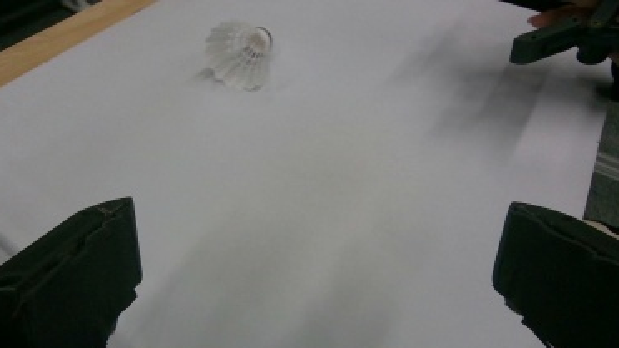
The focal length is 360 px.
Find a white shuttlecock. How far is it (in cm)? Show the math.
Position in the image: (240, 42)
Edge pixels: (207, 50), (269, 60)
Span in pixels = √((269 - 207)² + (60 - 50)²) = 63 px
Physical span ≈ 6.7 cm
Distance = focal length · physical span / span in pixels = 360 · 6.7 / 63 = 38.3 cm
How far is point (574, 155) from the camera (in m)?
0.307
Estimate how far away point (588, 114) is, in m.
0.336
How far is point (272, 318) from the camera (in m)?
0.224
